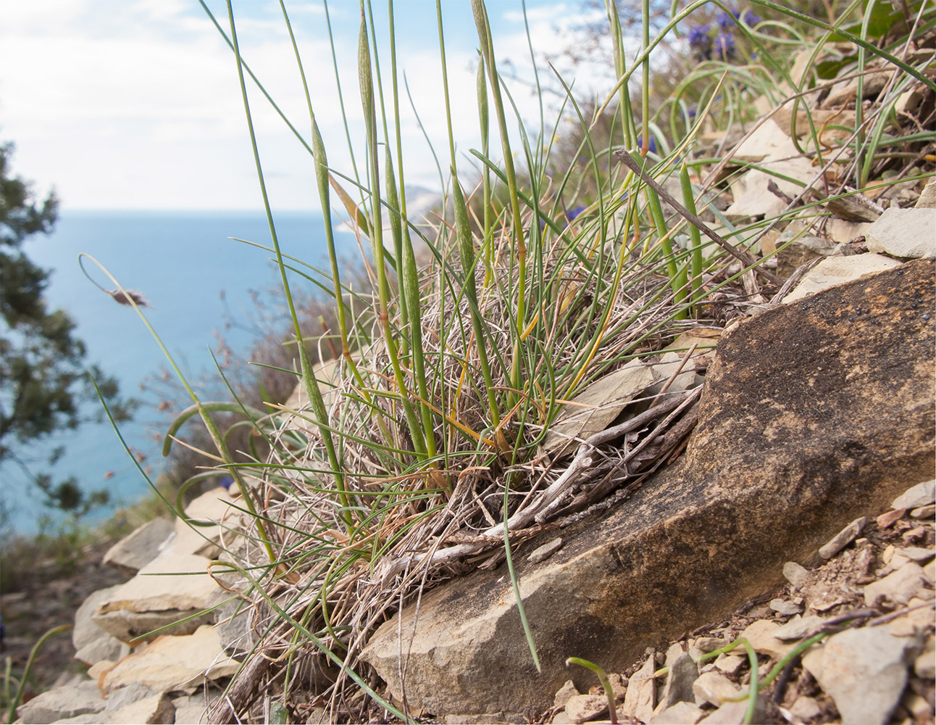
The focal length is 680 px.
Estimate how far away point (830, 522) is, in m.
0.17
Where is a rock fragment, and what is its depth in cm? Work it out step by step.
Pixel: (173, 663)
Endpoints: (102, 678), (235, 660)
Size in the image = sqrt((235 - 102)^2 + (678 - 660)^2) = 134 px
Actual size: about 6.0 cm
Distance = focal length * actual size / size in the image = 680 * 6.0 / 134 = 30.4 cm
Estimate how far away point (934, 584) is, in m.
0.15
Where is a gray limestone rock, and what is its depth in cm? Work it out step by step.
Pixel: (93, 634)
Endpoints: (90, 595), (98, 661)
Size in the image = sqrt((98 - 90)^2 + (661 - 595)^2) = 66 px
Actual size: about 4.1 cm
Distance = focal length * actual size / size in the image = 680 * 4.1 / 66 = 42.2 cm
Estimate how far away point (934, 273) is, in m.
0.18
